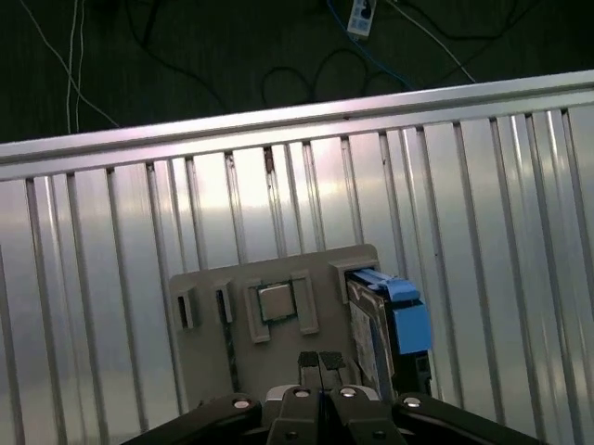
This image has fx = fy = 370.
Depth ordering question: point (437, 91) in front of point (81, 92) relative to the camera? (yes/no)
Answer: yes
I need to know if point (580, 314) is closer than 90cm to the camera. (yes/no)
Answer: yes
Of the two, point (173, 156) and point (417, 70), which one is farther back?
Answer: point (417, 70)
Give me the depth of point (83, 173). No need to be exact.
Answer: 37cm
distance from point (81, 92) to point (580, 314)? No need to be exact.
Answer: 141cm
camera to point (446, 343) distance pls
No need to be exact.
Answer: 38cm
